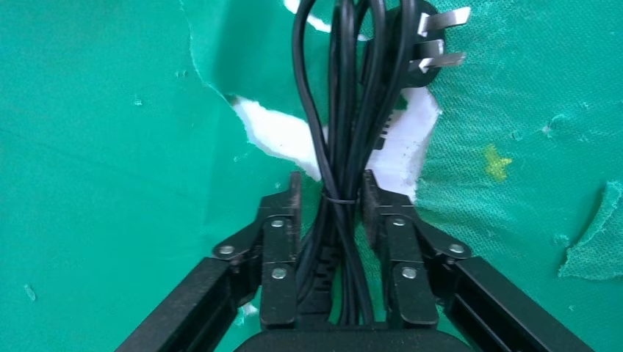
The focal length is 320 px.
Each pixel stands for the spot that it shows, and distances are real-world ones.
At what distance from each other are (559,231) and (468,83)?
81 mm

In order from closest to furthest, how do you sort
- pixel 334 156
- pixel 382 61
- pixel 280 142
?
pixel 382 61
pixel 334 156
pixel 280 142

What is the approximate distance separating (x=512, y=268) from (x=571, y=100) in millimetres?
81

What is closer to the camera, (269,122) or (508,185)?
(508,185)

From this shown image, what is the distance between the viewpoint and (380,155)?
16.6cm

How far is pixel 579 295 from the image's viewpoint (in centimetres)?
14.7

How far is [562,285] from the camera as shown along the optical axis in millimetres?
148

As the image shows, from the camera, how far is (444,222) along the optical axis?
15.9 centimetres

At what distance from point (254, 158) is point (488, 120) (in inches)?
4.71

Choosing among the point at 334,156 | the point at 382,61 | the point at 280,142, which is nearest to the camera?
the point at 382,61

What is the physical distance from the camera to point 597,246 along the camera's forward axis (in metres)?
0.143

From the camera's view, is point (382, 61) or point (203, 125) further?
point (203, 125)

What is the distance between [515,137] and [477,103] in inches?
0.92

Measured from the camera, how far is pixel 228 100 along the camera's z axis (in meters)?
0.175

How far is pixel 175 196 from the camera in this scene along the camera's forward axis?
190 millimetres

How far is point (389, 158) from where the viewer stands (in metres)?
0.165

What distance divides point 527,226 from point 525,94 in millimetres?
61

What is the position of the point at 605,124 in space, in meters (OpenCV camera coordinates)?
(0.127, -0.024, 0.138)

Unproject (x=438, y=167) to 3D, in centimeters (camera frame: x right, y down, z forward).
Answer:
(6.2, -0.6, 15.7)

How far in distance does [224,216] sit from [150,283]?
7.1cm

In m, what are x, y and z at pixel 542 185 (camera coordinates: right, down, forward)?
(0.106, 0.002, 0.147)

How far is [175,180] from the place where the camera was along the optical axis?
18.8 centimetres
